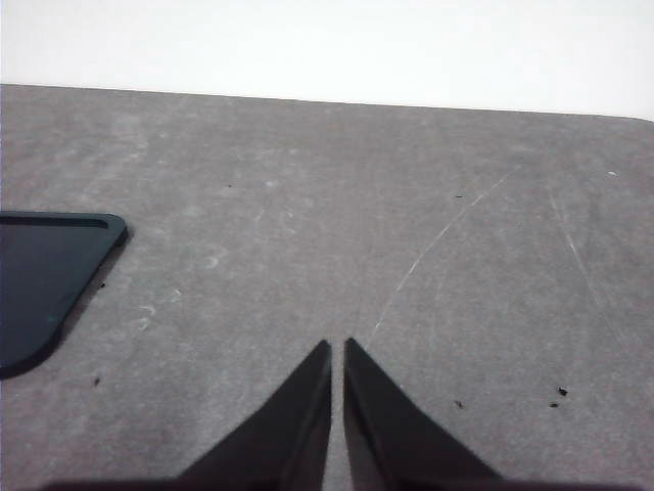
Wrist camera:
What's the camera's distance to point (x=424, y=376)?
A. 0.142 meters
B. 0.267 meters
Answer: B
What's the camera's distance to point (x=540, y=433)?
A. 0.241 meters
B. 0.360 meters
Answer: A
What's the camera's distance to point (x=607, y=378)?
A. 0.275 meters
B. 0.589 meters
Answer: A
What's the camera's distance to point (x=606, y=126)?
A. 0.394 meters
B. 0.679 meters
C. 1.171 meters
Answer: B
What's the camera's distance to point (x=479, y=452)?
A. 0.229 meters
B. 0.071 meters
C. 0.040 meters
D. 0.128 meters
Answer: A
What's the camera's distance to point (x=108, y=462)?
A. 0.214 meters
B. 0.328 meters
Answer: A
